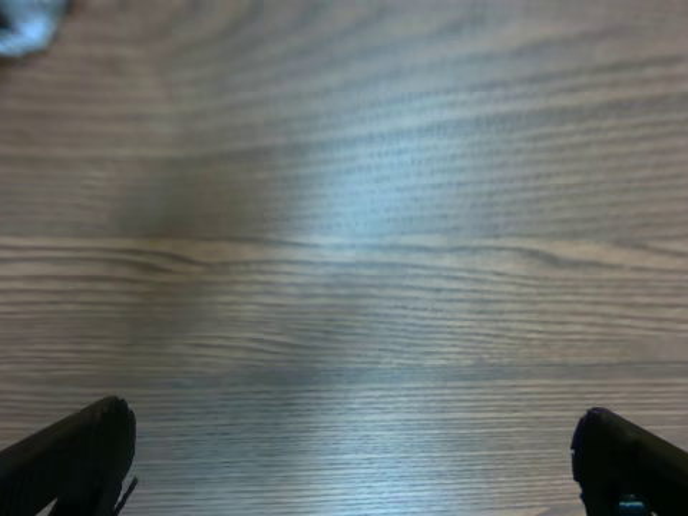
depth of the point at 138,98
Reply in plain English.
It's roughly 232 millimeters from the lens.
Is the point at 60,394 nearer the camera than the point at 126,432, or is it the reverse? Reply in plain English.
The point at 126,432 is nearer the lens.
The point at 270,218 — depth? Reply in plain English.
244 millimeters.
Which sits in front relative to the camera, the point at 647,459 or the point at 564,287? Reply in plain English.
That's the point at 647,459.
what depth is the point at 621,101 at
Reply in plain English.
Approximately 258 millimeters.
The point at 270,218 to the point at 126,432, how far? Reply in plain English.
159 millimeters
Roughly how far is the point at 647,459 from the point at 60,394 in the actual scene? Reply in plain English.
Somewhere around 261 millimeters.
